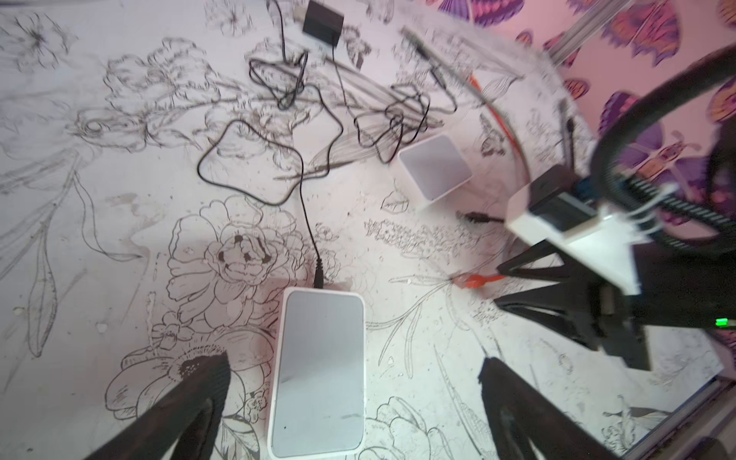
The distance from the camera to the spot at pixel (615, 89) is 59.0 cm.
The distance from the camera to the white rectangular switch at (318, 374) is 18.9 cm.
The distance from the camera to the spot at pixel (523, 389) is 7.3 cm.
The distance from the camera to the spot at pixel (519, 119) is 48.6 cm.
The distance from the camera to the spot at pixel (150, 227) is 20.1 cm.
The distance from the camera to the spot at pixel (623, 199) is 14.9 cm.
